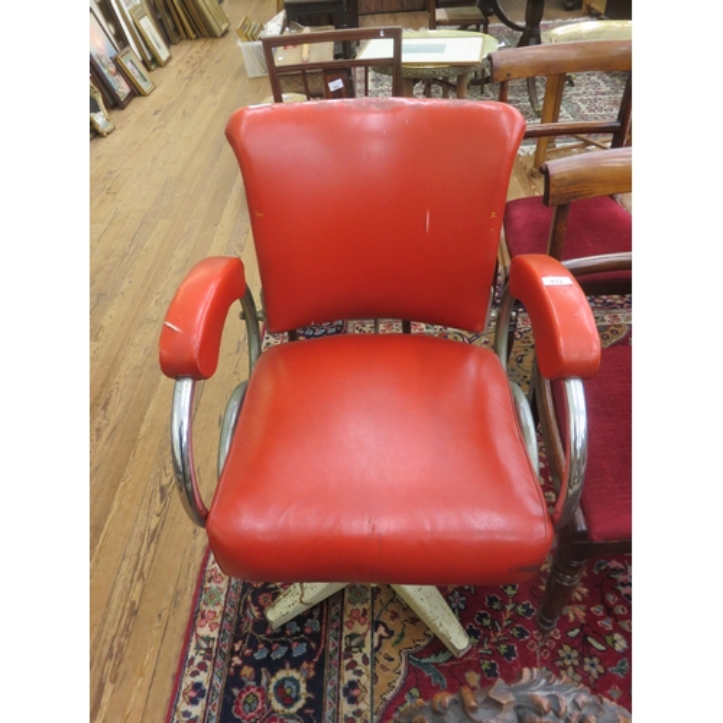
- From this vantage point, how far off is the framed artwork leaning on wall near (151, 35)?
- 4297mm
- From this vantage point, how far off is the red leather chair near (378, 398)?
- 1261mm
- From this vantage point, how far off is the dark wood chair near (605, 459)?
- 1206mm
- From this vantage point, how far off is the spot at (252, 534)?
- 1106mm
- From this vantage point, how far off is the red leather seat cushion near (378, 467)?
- 1157mm
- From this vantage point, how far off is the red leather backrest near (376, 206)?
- 1262mm
